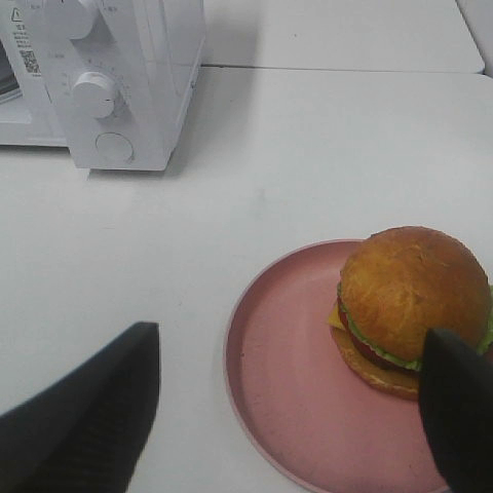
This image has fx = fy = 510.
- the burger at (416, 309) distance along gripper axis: 7 inches
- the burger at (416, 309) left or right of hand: right
